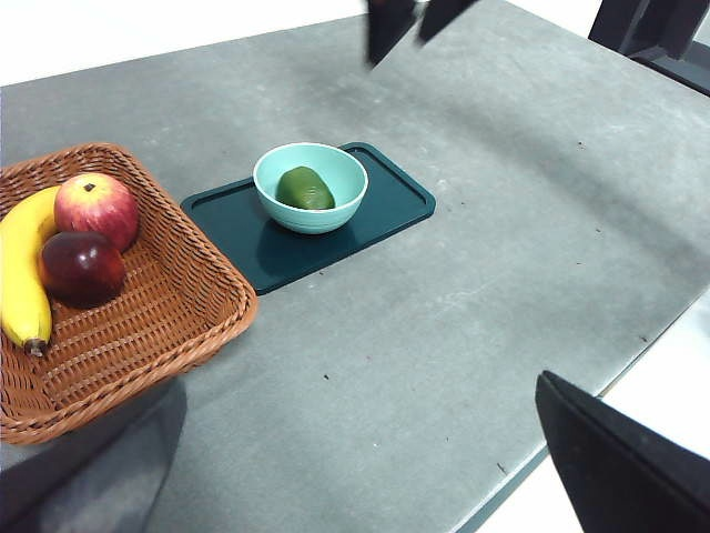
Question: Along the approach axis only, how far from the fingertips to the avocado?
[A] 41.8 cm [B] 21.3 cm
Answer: A

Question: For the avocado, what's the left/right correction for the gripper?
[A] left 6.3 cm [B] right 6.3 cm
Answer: A

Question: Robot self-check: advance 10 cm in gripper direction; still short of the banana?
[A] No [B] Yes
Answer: B

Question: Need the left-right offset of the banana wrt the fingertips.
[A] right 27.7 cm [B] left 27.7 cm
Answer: B

